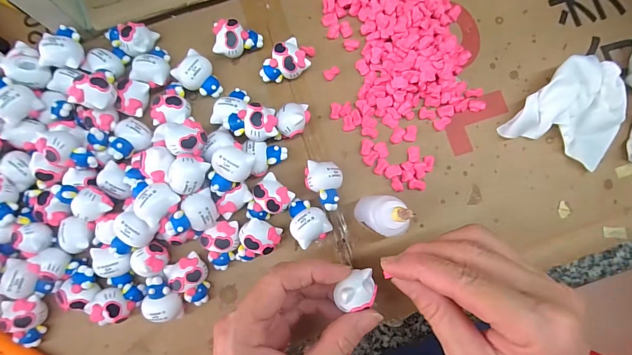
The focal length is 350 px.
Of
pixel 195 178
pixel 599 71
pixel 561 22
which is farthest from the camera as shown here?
pixel 561 22

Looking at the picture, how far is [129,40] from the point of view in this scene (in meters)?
0.26

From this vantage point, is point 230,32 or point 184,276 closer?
point 184,276

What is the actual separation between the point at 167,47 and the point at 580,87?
305mm

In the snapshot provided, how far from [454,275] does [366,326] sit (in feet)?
0.19

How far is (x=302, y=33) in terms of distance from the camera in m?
0.28

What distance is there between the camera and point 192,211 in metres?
0.23

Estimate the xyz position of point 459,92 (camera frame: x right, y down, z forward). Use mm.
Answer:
(107, -64, 266)

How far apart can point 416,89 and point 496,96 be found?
0.06 meters

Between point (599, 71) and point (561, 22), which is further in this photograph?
point (561, 22)

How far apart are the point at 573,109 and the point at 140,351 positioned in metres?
0.35

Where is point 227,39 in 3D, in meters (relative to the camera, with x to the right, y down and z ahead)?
(-0.064, -0.100, 0.257)

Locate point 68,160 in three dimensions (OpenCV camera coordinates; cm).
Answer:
(-16.4, -1.1, 23.3)

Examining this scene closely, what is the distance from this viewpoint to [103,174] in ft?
0.80

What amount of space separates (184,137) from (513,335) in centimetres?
21.1

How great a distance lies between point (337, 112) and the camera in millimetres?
265

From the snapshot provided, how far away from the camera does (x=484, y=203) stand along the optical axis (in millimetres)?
256

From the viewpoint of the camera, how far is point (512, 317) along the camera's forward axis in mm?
155

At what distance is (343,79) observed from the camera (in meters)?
0.27

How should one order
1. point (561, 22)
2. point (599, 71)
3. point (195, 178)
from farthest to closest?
point (561, 22) > point (599, 71) > point (195, 178)

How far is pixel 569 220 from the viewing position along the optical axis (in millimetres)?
253

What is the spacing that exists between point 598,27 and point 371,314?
0.28 metres
